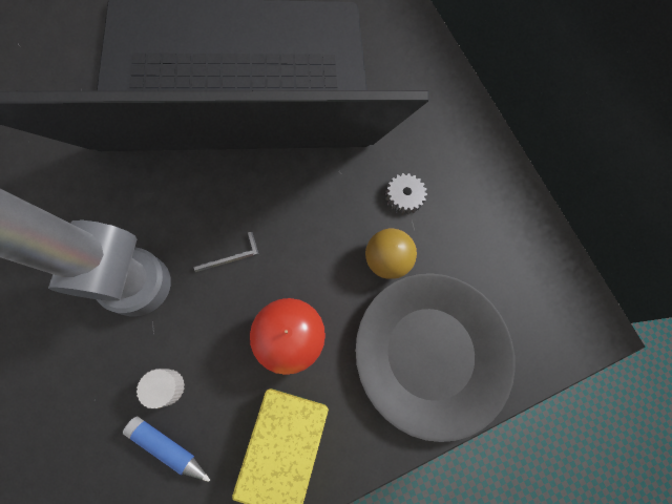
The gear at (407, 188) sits 48 cm from the camera.
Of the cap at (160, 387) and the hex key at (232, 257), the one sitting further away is the hex key.
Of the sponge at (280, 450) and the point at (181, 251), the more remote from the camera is the point at (181, 251).
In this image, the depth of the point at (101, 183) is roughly 46 cm.
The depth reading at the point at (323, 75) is 52 cm.
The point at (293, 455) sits 37 cm from the camera.
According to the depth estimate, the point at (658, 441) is 102 cm from the camera.
